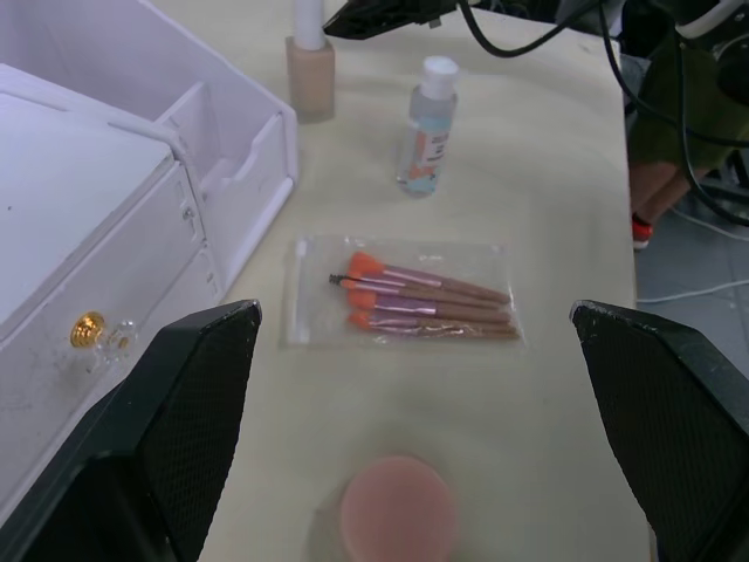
Operator: If someone blew on the gold knob from the side facing the middle of the photo, which way would it drift in the image, right or left?
Robot: left
Operator: From the viewpoint of someone looking back toward the camera, is the beige bottle at [310, 55] right of the gold knob?
Robot: no
Operator: If a portrait-mode effect kept the foreground crisp and blurred the background, which of the white cap at [440, 69] or the gold knob would end up blurrier?
Robot: the white cap
Operator: If the wrist camera rolled 180 degrees about its lens axis, on which side of the beige bottle at [310, 55] would the white cap at [440, 69] appear, left or right?
Robot: left
Operator: If someone said the beige bottle at [310, 55] is farther from the camera than the pink compact, would they be wrong or right?
Robot: right
